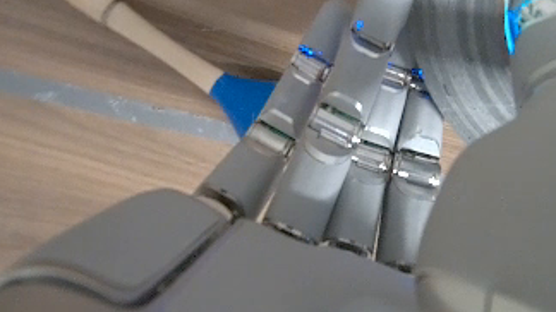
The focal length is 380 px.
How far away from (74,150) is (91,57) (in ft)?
0.235

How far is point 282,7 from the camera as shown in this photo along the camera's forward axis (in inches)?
8.62

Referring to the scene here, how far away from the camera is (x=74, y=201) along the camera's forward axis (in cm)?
32.2

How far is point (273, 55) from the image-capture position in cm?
23.6

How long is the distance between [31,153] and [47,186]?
28mm

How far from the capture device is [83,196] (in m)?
0.318

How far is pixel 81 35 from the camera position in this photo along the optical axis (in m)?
0.242

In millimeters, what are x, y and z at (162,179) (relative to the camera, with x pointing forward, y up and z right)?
(305, -16, -82)

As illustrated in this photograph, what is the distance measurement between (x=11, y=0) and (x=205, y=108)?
4.27 inches

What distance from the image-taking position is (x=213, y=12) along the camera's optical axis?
22.4 cm

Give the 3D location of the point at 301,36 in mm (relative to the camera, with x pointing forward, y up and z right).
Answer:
(228, 66, 15)

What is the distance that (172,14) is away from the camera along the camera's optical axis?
0.227 meters

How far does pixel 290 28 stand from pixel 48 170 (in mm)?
199

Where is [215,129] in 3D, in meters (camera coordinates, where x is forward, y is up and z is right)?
(0.275, 0.017, -0.040)

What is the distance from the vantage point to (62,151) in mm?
294

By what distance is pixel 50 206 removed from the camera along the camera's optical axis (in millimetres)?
327
